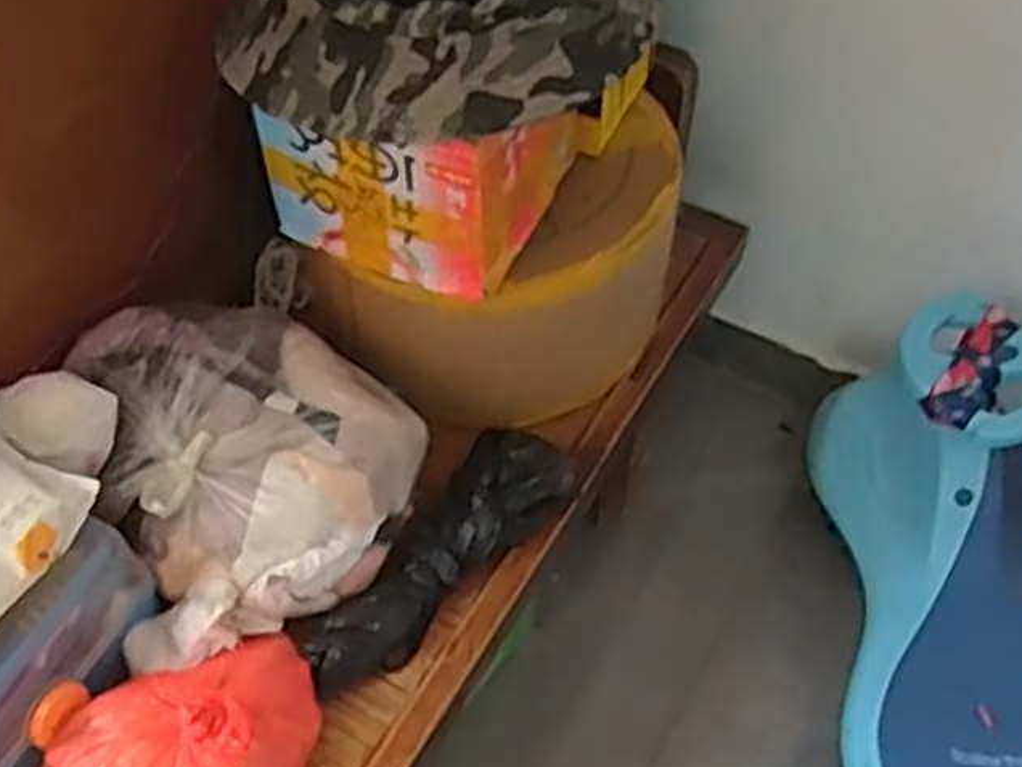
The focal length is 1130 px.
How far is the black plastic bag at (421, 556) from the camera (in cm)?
109.2
